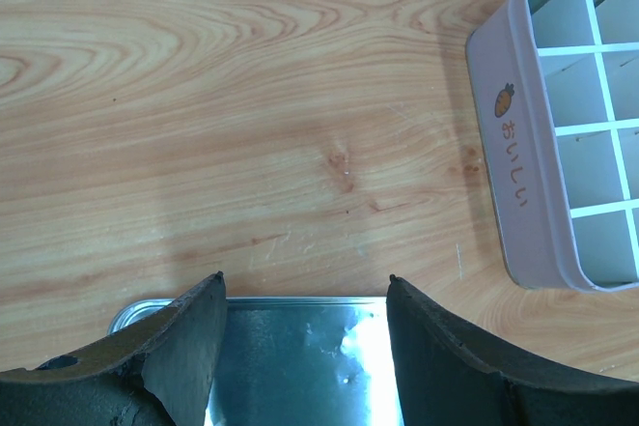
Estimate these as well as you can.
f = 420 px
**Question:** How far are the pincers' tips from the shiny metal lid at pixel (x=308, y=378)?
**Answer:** 0.109 m

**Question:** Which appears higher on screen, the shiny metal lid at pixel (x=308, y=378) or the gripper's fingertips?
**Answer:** the gripper's fingertips

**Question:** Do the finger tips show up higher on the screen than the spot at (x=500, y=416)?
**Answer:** yes

